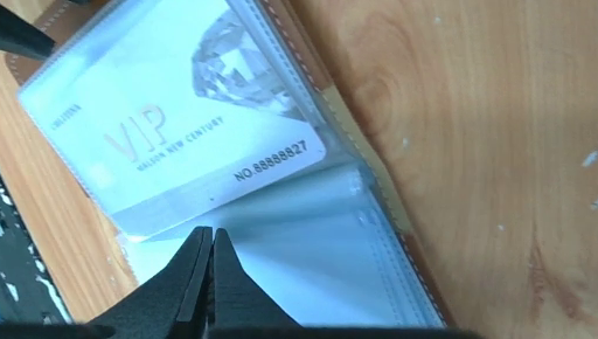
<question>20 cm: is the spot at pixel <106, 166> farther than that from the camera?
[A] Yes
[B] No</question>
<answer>[B] No</answer>
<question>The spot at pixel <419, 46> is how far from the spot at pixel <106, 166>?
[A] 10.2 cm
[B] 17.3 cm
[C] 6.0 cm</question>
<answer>[A] 10.2 cm</answer>
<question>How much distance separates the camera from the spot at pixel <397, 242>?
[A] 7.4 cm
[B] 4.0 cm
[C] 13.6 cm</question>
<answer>[C] 13.6 cm</answer>
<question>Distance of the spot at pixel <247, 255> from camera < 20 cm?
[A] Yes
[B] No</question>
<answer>[A] Yes</answer>
